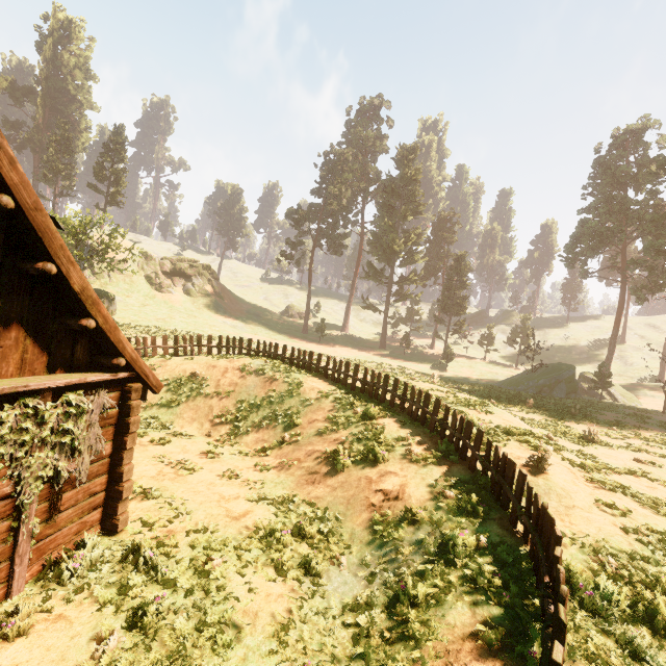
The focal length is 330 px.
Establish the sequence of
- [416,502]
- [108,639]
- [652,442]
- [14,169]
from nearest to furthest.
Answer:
[14,169] < [108,639] < [416,502] < [652,442]

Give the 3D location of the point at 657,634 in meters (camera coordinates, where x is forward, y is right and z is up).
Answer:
(4.94, 4.81, -4.47)

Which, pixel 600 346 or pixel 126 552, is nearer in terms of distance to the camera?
pixel 126 552

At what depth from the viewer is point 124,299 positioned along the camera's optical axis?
4262 centimetres

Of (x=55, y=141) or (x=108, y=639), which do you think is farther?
(x=55, y=141)

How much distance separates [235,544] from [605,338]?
80324 millimetres

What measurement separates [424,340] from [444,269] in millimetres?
17303

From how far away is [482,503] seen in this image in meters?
8.18

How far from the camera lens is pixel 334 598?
6586 millimetres

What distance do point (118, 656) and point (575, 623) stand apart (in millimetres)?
6828

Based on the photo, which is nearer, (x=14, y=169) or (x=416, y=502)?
(x=14, y=169)

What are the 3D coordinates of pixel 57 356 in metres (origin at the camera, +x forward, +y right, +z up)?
(6.27, -5.18, -0.44)

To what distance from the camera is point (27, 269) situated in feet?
17.4

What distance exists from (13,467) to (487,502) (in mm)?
9713

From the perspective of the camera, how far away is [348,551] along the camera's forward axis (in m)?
8.02

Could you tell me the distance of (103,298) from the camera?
34.2 m

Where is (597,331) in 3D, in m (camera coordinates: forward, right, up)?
(69.88, 55.57, 0.33)

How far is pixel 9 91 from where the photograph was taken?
2340 inches

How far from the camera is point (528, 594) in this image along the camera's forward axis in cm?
569

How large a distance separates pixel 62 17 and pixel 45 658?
3803 inches

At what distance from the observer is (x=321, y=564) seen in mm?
7516

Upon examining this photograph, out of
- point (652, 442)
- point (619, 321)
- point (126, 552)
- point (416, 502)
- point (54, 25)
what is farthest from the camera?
point (54, 25)

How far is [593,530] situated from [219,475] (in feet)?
33.8
